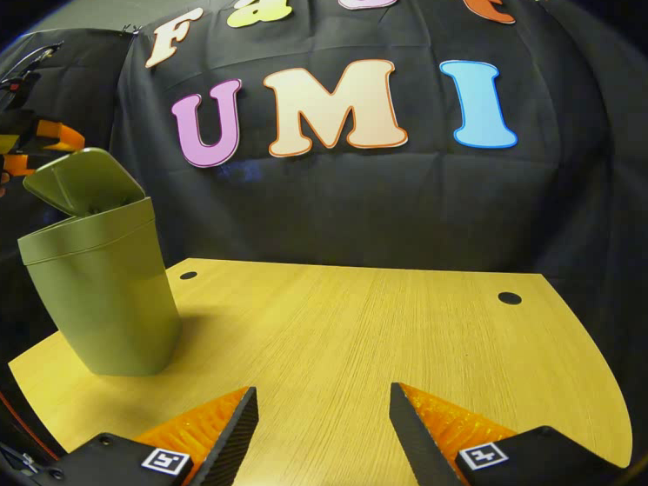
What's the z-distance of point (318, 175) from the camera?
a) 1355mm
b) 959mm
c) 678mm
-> c
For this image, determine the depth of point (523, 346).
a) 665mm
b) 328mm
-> b
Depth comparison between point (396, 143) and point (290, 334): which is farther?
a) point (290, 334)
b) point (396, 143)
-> b
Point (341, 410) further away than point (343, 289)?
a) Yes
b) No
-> b
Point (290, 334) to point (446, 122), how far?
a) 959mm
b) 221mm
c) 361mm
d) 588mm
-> d
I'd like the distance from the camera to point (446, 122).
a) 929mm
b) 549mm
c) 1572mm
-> b
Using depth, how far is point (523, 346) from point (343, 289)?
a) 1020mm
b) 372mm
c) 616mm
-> b
